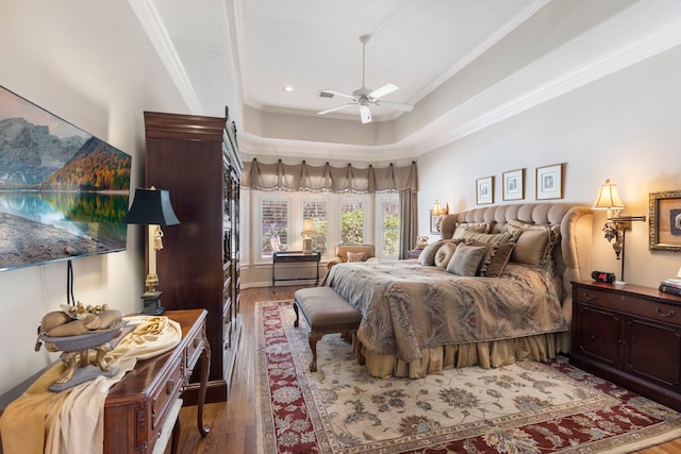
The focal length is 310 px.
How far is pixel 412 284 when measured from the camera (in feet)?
9.00

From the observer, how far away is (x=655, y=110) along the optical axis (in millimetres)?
2666

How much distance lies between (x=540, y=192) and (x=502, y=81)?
1.37m

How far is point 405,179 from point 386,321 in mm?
4404

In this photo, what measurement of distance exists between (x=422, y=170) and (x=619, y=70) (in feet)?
11.5

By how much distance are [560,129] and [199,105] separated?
14.0ft

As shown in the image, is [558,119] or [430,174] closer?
[558,119]

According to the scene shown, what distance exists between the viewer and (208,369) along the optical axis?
6.57 feet

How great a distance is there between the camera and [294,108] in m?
5.75

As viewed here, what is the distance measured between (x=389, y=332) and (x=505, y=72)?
295 cm

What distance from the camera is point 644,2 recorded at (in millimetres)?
2176

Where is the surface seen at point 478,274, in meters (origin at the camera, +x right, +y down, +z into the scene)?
(1.41, 0.49, 3.19)

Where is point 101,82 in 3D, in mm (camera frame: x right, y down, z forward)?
(-1284, -778, 1681)

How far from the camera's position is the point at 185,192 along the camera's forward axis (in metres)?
2.21

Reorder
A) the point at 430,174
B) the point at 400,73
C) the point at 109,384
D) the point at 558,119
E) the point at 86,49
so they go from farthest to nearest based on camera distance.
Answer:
the point at 430,174, the point at 400,73, the point at 558,119, the point at 86,49, the point at 109,384

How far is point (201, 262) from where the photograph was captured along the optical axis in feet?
7.36

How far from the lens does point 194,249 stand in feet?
7.32

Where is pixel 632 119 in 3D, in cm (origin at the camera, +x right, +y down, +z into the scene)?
(265, -97, 284)

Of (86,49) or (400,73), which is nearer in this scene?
(86,49)

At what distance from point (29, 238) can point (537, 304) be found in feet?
11.7

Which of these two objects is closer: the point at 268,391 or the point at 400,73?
the point at 268,391

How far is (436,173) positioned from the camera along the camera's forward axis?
5.80 metres

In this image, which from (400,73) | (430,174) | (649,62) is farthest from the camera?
(430,174)
